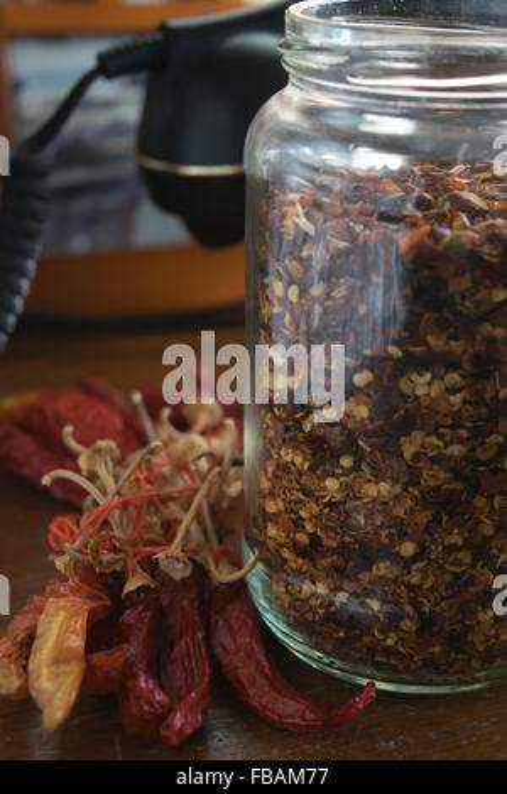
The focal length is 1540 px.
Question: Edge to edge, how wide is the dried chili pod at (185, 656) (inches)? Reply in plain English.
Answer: The estimated width of the dried chili pod at (185, 656) is 0.5 inches.

